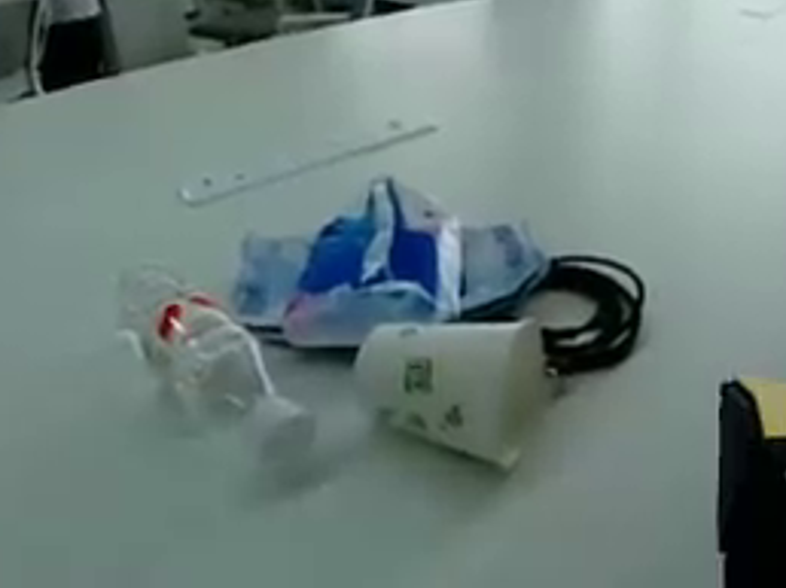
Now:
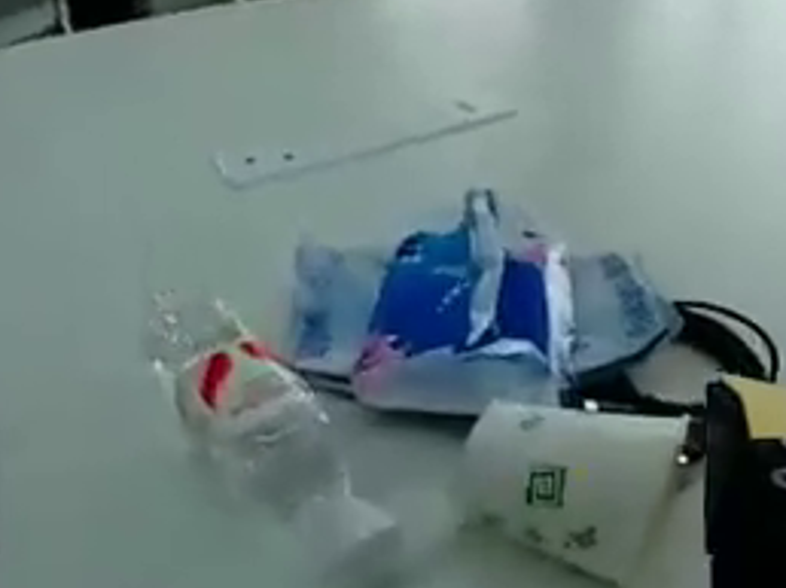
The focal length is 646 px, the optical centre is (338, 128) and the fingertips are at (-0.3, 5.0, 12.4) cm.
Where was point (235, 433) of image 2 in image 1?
[188, 360]
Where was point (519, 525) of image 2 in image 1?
[405, 414]
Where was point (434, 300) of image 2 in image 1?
[348, 265]
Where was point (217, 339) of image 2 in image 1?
[172, 298]
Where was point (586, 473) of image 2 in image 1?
[448, 363]
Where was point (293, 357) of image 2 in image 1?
[236, 314]
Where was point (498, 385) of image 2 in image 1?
[389, 316]
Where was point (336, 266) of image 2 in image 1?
[275, 253]
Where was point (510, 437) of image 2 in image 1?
[391, 344]
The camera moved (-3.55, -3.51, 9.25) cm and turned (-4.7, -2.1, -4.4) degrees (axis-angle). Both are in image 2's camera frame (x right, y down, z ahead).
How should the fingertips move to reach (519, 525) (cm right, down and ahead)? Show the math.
Same point in image 1: (405, 414)
Lens distortion: too large to triangulate
Depth by eye ≈ 20.4 cm
Right of the camera ≈ 6.9 cm
Down from the camera ≈ 15.1 cm
Offset = (right, down, depth) − fingertips = (6.9, 15.1, 20.4) − (-0.3, 5.0, 12.4) = (7.2, 10.1, 8.0) cm
Between the fingers? no
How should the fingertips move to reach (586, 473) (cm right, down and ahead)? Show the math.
Same point in image 1: (448, 363)
Lens distortion: too large to triangulate
Depth by eye ≈ 19.5 cm
Right of the camera ≈ 8.9 cm
Down from the camera ≈ 12.4 cm
Offset = (right, down, depth) − fingertips = (8.9, 12.4, 19.5) − (-0.3, 5.0, 12.4) = (9.2, 7.4, 7.1) cm
Between the fingers? no
